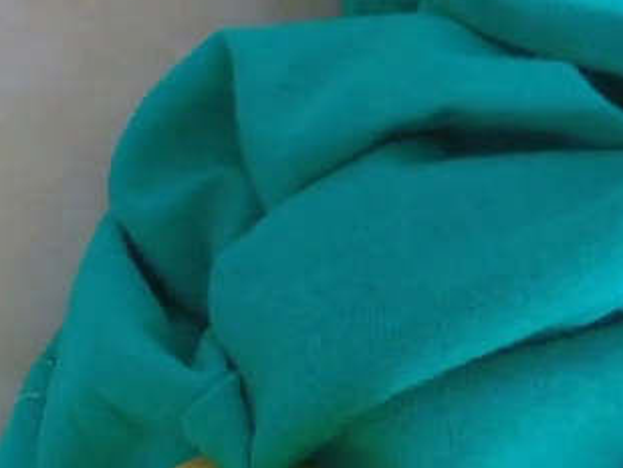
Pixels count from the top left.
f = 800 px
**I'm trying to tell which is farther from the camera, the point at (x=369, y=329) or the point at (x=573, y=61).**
the point at (x=573, y=61)

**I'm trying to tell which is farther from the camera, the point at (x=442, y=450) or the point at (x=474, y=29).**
the point at (x=474, y=29)

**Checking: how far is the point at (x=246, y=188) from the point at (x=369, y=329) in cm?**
3.2 centimeters

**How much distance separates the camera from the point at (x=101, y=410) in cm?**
9.8 centimeters

